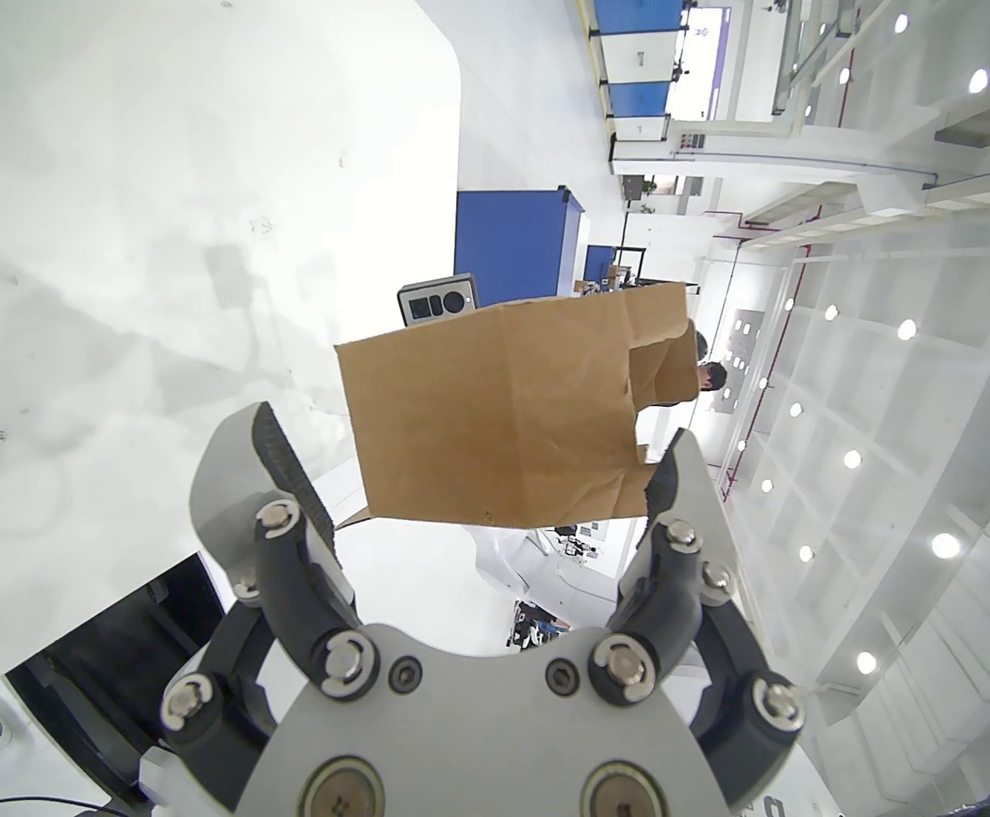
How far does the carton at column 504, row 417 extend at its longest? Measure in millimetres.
About 149 mm.
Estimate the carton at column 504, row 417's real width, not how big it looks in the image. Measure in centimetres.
8.1 cm
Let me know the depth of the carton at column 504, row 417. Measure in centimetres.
About 13.2 cm.
